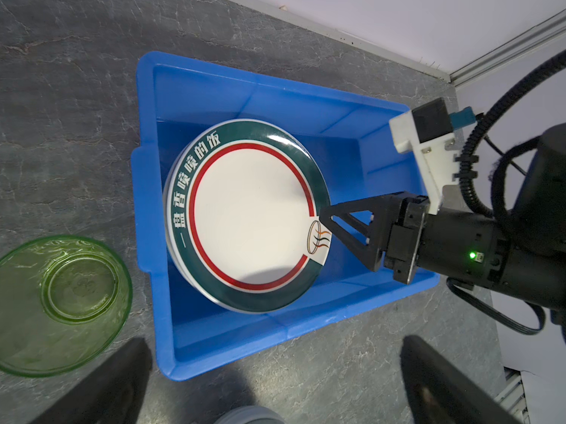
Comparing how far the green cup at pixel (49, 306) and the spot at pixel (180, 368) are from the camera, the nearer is the spot at pixel (180, 368).
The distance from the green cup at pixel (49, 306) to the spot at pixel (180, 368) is 14 cm.
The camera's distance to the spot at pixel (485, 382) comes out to 58 cm.
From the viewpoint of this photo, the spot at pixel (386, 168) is 41 cm away.
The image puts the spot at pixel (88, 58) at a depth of 26 cm.
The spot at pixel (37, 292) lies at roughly 21 cm from the camera.
